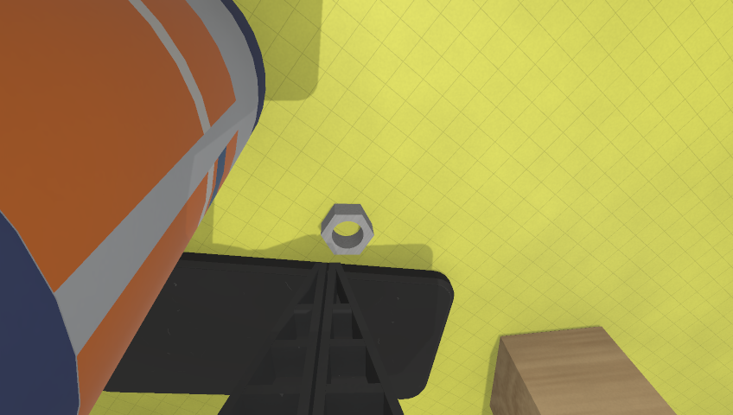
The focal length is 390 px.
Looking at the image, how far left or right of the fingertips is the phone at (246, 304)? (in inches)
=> 1.3 in left, approximately.
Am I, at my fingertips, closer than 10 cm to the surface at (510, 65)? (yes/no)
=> Yes.
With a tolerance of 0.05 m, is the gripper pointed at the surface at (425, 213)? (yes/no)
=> Yes.
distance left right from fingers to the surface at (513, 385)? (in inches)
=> 2.9 in right.
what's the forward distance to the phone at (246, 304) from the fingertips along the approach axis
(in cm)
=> About 1.3 cm along the axis.
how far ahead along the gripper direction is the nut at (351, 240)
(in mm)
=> 21 mm or so.
